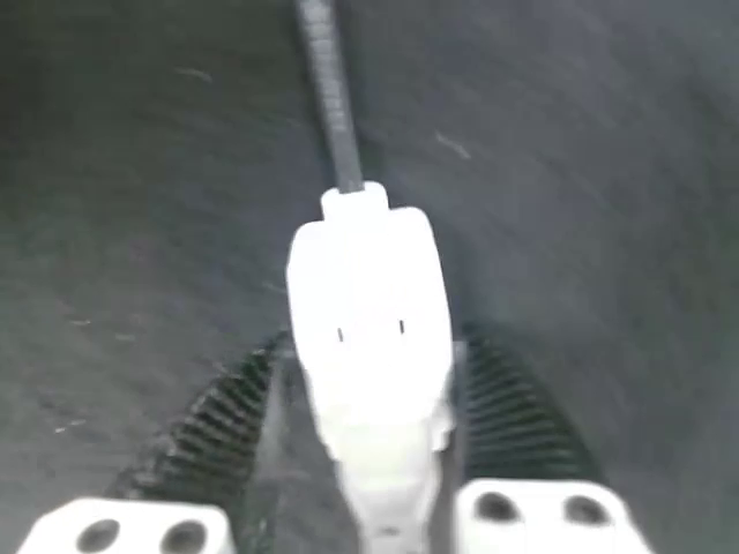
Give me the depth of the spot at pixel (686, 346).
I'd estimate 12.3 cm.
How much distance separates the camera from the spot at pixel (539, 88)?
It's roughly 9.6 cm from the lens.
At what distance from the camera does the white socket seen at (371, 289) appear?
It's about 10.4 cm away.
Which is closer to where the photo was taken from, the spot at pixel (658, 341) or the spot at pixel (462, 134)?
The spot at pixel (462, 134) is nearer.
